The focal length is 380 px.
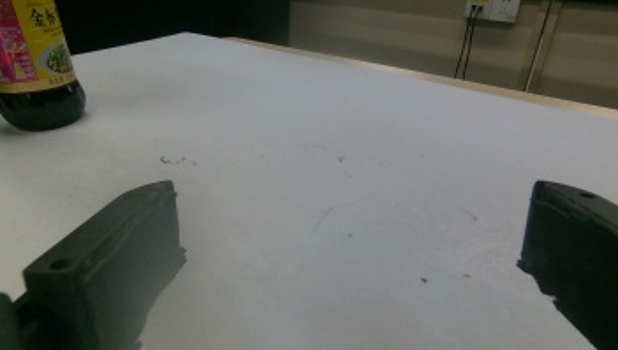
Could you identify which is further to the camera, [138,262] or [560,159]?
[560,159]

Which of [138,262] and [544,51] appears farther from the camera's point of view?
[544,51]

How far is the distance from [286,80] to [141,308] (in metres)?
0.401

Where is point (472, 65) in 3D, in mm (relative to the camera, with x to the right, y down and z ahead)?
(611, -407, 1406)

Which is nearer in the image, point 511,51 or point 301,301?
point 301,301

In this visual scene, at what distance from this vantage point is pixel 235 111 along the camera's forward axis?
365 millimetres

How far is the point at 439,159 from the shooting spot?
0.944 ft

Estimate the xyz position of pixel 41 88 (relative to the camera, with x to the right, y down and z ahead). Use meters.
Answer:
(-0.217, -0.070, 0.311)

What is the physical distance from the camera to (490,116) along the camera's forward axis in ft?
1.174

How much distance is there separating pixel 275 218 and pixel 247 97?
0.210 m

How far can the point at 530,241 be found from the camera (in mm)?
84

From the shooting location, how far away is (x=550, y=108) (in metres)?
0.381

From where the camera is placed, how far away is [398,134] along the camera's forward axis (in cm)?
32.4

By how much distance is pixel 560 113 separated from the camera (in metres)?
0.369

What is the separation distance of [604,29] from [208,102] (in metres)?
1.343

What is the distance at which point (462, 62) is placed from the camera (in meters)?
1.411

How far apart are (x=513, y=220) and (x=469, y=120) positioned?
153 millimetres
